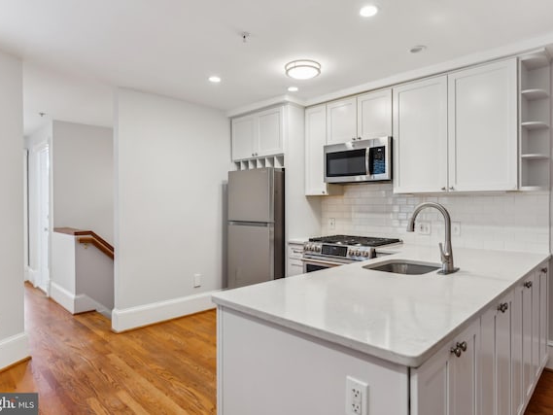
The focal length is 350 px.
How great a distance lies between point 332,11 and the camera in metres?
2.18

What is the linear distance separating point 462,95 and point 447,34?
594mm

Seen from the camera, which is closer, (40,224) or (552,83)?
(552,83)

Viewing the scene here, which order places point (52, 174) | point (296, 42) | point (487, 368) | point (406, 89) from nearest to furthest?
point (487, 368), point (296, 42), point (406, 89), point (52, 174)

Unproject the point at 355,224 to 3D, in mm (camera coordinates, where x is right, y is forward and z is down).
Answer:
(882, 3958, 195)

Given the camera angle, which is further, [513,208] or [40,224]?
[40,224]

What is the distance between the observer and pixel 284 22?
233cm

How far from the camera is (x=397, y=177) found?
3.29 metres

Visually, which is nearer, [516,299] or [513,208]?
[516,299]

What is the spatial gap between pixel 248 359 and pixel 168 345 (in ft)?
6.98

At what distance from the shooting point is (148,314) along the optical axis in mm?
3771

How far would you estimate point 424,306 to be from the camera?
4.37 feet

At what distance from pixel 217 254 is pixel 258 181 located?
3.72 feet

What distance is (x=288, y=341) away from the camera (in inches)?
49.4

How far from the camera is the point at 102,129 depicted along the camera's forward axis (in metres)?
5.43

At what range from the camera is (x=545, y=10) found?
2.16 meters

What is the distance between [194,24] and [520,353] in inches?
109

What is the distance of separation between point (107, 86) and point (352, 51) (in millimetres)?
2442

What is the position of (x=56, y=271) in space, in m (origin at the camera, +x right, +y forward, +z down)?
(-2.95, 4.82, 0.86)

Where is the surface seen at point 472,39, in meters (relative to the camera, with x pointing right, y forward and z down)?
(1.41, 2.52, -1.20)

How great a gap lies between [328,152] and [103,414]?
2.94 m

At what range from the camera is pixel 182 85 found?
139 inches

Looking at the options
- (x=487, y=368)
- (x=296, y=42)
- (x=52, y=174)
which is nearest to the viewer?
(x=487, y=368)
